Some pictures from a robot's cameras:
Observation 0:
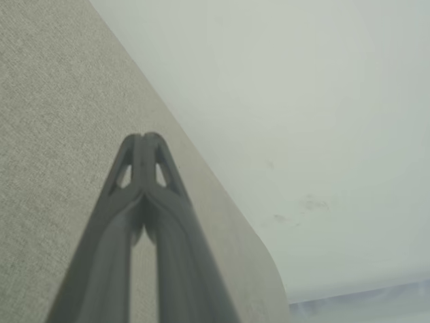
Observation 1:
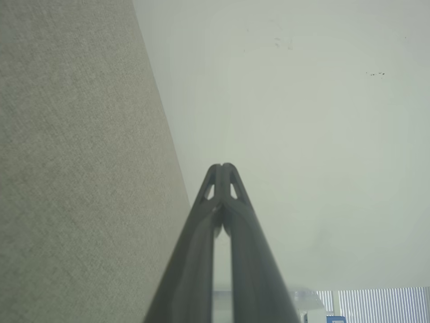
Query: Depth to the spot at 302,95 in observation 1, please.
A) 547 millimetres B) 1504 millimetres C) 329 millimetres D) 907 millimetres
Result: A
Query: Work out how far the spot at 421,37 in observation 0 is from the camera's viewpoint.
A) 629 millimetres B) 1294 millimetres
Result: A
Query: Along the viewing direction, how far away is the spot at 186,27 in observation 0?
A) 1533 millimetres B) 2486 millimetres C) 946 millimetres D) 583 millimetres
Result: D
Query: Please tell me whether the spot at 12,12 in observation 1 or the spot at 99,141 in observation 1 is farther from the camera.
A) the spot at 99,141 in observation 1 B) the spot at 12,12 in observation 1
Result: A
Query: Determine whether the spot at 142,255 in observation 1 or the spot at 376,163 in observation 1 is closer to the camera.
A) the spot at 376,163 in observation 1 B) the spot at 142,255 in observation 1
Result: B
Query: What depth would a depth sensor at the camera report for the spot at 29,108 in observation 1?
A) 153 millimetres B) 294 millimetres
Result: A
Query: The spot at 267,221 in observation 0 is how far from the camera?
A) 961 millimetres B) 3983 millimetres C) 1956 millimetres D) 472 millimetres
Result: A
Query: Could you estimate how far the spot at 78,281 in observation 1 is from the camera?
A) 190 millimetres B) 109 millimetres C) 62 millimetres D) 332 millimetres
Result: A
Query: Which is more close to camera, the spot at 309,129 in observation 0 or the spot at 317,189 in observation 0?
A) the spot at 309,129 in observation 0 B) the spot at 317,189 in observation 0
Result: A
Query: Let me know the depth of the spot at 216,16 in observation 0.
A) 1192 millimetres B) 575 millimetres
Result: B
